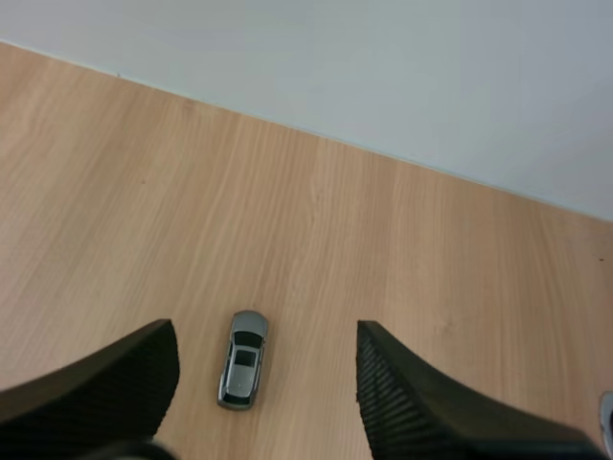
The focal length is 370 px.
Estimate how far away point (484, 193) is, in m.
0.394
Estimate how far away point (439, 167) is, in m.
0.390
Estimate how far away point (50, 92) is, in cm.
33.0
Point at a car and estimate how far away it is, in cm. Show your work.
Pixel: (239, 382)
Edge pixels: (234, 409), (253, 311)
Size in pixels = √((253 - 234)² + (409 - 311)²) = 100 px
Real size ≈ 6.6 cm
Distance from the camera = focal length · real size / size in pixels = 370 · 6.6 / 100 = 24.4 cm
